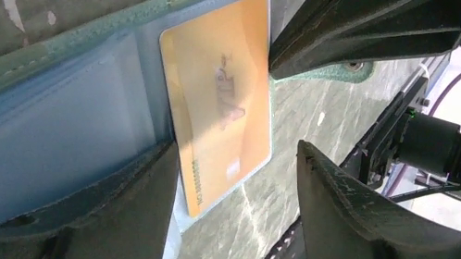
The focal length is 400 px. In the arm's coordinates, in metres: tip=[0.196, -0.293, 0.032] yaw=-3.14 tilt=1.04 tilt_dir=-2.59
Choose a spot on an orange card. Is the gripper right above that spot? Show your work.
Orange card: at (215, 47)
Spot straight below the gripper: (203, 135)
Error right in the picture ≈ 0.007 m
Error up in the picture ≈ 0.035 m
Picture right, in the arm's axes = (cos(yaw), sin(yaw)) = (cos(-3.14), sin(-3.14)) = (-1.000, -0.002)
Picture up, in the arm's axes = (-sin(yaw), cos(yaw)) = (0.002, -1.000)
Move = error right × picture right + error up × picture up = 0.007 × (-1.000, -0.002) + 0.035 × (0.002, -1.000) = (-0.007, -0.035) m
Target = tip + move = (0.196, -0.293) + (-0.007, -0.035) = (0.189, -0.328) m
Distance to move = √((-0.007)² + (-0.035)²) = 0.036 m
Lined up (within 0.02 m)? 0.036 ≥ 0.02, so no
